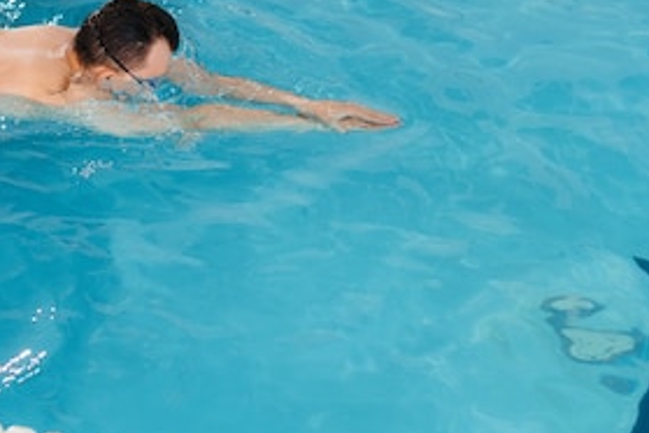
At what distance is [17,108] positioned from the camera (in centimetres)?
491

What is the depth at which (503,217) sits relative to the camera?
5082 mm

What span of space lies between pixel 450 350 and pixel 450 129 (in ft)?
3.54

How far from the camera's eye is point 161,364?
4.34m

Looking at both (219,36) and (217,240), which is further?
(219,36)

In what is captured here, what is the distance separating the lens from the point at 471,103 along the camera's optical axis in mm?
5586

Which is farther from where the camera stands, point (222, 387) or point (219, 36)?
point (219, 36)

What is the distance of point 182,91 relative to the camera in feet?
17.2

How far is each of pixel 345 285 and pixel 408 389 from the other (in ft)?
1.46

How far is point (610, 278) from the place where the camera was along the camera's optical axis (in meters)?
4.88

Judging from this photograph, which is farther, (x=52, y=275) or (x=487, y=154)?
(x=487, y=154)

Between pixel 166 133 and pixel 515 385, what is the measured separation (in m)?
1.33

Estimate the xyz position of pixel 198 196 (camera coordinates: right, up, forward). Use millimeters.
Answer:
(-358, 56, 4949)

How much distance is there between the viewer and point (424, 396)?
438 centimetres

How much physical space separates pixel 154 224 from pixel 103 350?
1.90ft

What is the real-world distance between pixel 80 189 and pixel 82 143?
0.20m

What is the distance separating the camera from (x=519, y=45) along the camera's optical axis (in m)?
6.01

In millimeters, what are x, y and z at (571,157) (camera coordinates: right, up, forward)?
(754, 183, 5417)

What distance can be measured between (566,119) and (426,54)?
54 cm

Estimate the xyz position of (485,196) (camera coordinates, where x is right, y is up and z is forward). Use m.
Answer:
(0.47, 0.06, 5.16)

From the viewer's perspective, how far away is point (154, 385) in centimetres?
427
